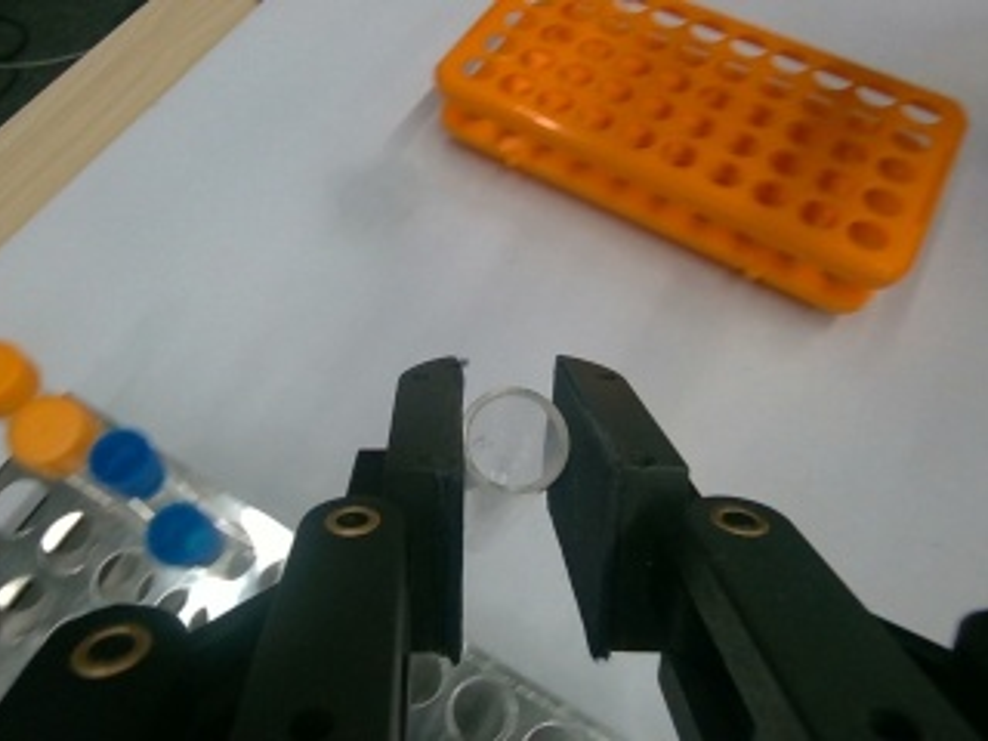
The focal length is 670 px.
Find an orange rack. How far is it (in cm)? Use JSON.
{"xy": [764, 149], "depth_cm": 31.7}
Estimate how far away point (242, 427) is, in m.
0.31
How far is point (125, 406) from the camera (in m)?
0.32
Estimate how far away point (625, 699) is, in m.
0.26
